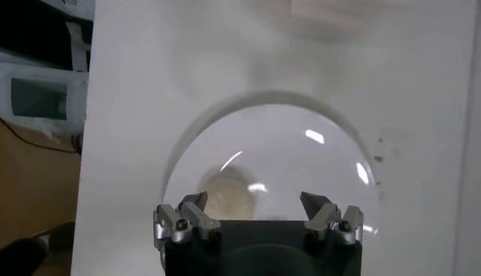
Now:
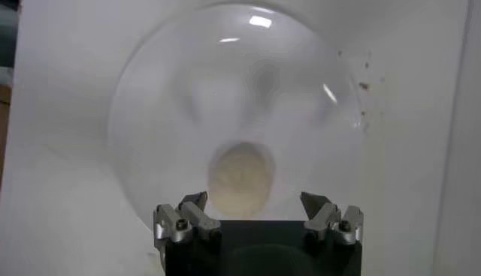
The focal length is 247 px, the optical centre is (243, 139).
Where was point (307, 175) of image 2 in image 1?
hidden
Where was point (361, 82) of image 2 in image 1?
[376, 155]
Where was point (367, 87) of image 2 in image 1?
[380, 159]
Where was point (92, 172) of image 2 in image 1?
[146, 248]
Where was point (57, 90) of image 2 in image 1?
[116, 180]
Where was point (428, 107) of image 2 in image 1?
[438, 174]
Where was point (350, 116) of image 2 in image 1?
[367, 190]
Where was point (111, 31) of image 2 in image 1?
[159, 127]
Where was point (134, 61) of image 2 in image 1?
[182, 157]
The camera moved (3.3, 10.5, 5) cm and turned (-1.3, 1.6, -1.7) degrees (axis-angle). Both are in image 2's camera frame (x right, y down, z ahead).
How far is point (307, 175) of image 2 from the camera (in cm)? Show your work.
Same point in image 1: hidden, so can't triangulate
Depth ≈ 33.9 cm
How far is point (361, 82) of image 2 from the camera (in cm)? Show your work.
Same point in image 1: (376, 155)
Lens distortion: small
Without the rotation = (376, 155) rotated by (1.3, -1.6, 1.7) degrees = (367, 153)
Disparity in y = 153 - 82 = 71 px
Pixels from centre = 153 - 139 = 14 px
Depth = (focal length × move down - pixels from centre × move ahead) / disparity = (247 × 10.5 - 14 × 5) / 71 = (2593.5 - 70) / 71 = 2523.5 / 71 = 35.5 cm
